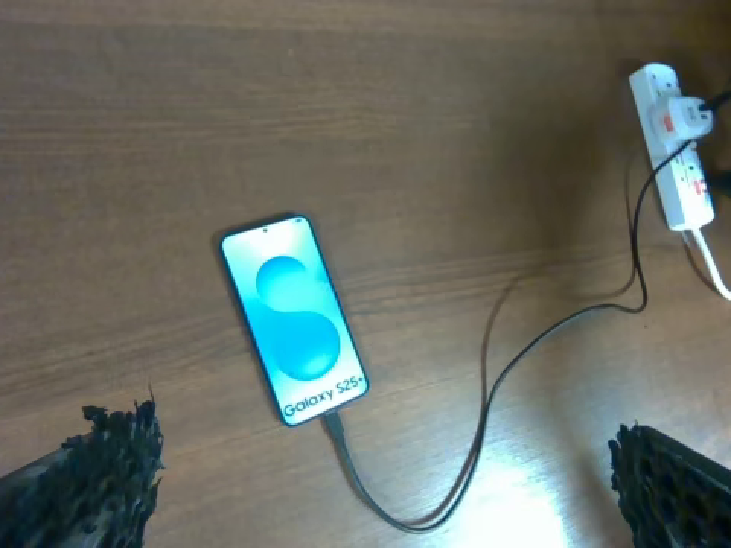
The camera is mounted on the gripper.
On which side should I place a label so it stays clear of the white adapter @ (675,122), right or left?
left
Discarding the one that sits lower in the picture, which of the phone or the white adapter is kept?
the white adapter
To slide the white adapter away from the centre of the photo, which side of it should you push on, right or left?
left
